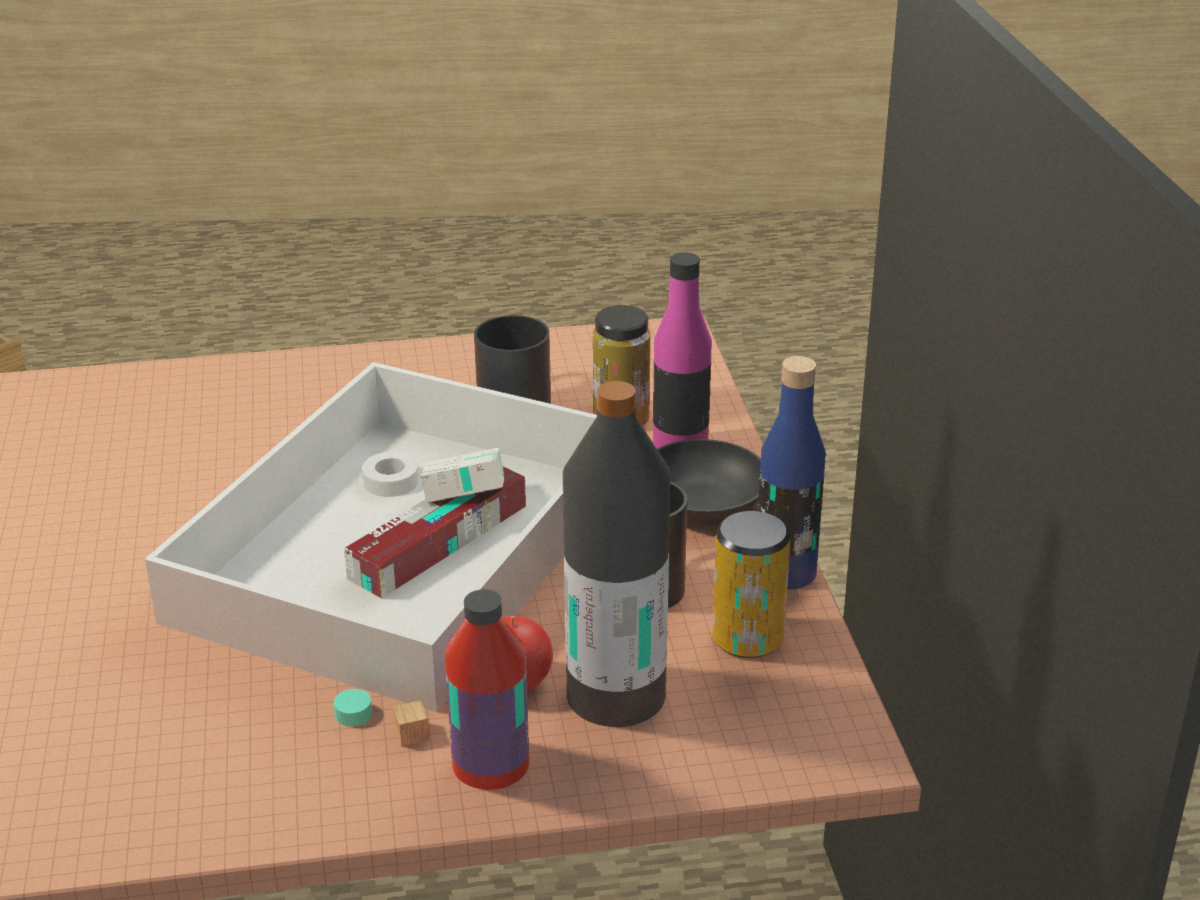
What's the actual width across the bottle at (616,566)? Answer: 9 centimetres
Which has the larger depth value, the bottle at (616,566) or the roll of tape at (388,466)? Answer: the roll of tape
